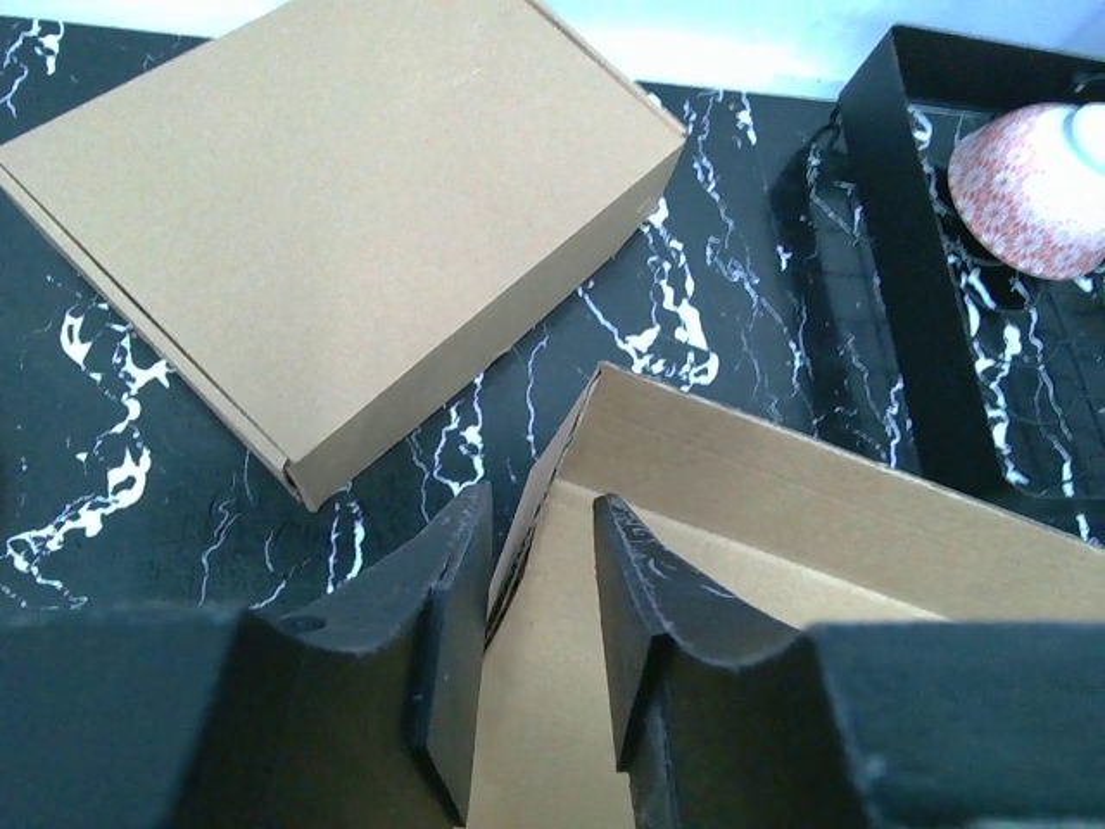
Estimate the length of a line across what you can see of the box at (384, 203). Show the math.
Physical size ≈ 19.4 cm
Edges: (232, 34), (511, 344)
Size in the image = √((511 - 232)² + (344 - 34)²) = 417 px
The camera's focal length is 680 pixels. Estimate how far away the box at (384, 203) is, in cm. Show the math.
Distance = focal length · physical size / size in the image = 680 · 19.4 / 417 = 31.6 cm
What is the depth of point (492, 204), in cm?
30.8
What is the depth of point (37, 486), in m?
0.288
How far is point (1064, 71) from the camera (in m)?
0.422
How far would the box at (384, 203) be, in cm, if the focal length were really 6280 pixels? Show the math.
Distance = focal length · physical size / size in the image = 6280 · 19.4 / 417 = 292.2 cm
